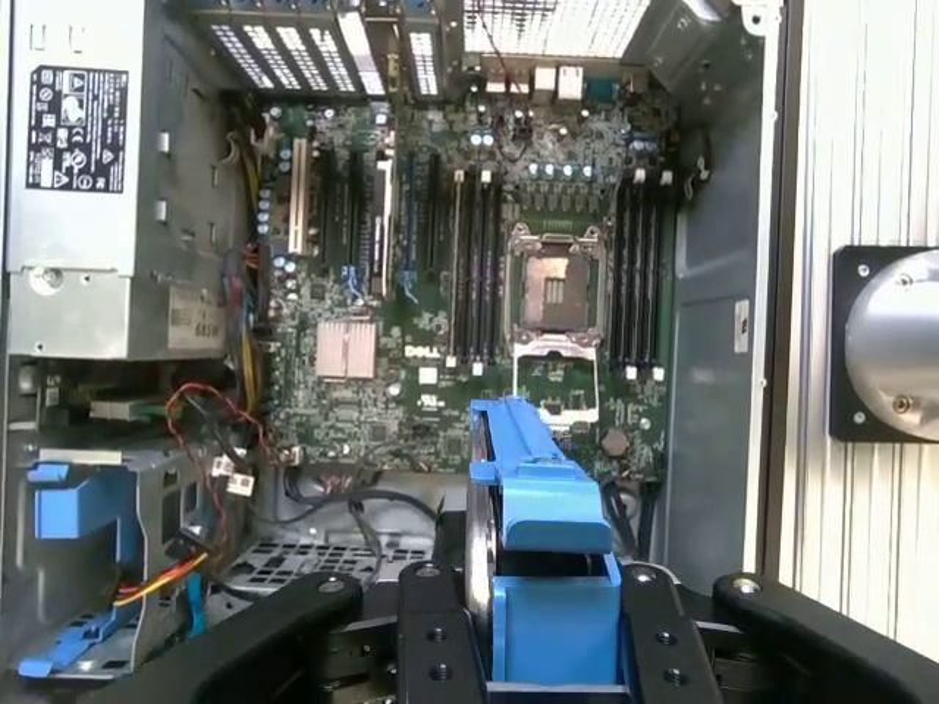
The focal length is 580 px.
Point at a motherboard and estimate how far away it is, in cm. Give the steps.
Position in the image: (471, 250)
Opposite edges: (258, 274), (670, 284)
Span in pixels = sqrt((670 - 258)^2 + (284 - 274)^2) = 412 px
True span ≈ 31.4 cm
Distance = focal length * true span / span in pixels = 580 * 31.4 / 412 = 44.2 cm
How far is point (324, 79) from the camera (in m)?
0.41
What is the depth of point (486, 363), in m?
0.44
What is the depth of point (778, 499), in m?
0.30
